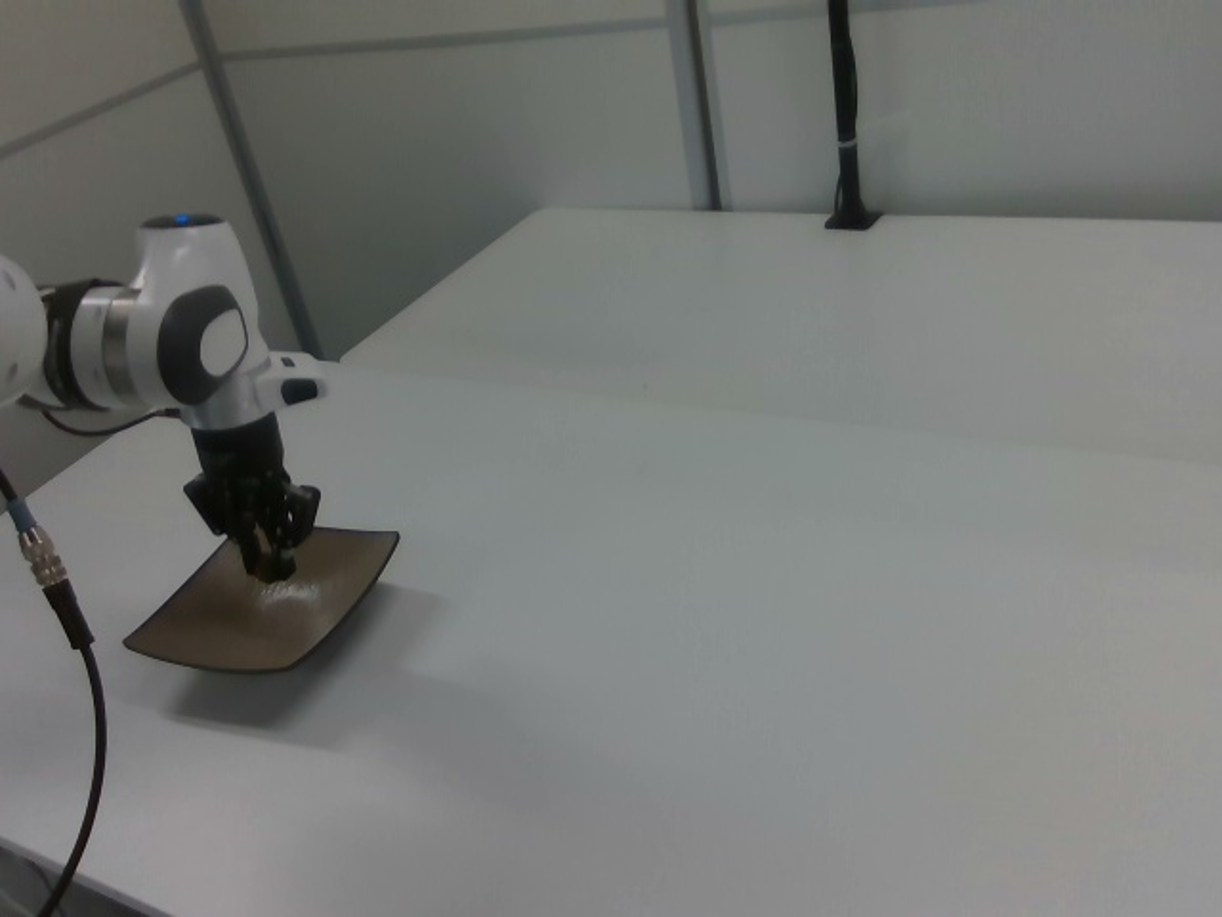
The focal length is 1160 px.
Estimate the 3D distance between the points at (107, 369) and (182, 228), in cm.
13.5
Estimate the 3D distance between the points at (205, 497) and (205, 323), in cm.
25.9
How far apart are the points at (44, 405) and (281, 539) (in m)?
0.26
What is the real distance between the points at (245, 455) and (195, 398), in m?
0.13
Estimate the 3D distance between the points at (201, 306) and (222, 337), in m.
0.03
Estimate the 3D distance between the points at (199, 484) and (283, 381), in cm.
16.2
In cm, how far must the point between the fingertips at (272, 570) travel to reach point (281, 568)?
2.8
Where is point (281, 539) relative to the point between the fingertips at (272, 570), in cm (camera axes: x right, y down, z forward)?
2.1, -3.3, -4.0
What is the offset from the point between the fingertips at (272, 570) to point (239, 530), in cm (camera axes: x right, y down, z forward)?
-2.2, -4.2, -3.2
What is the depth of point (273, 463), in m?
1.07
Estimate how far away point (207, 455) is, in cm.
105.0
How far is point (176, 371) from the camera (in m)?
0.90
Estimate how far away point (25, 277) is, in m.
0.71
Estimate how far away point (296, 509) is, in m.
1.08
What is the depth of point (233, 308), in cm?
95.0
